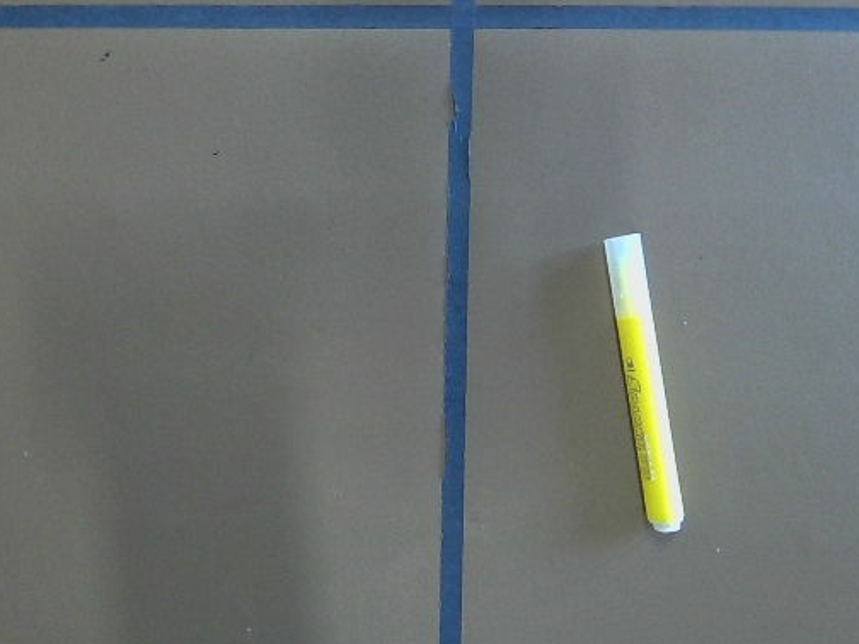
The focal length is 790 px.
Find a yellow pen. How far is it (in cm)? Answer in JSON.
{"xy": [639, 360], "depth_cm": 34.7}
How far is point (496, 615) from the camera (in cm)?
36.3
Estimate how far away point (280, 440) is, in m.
0.36
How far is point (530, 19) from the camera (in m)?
0.35
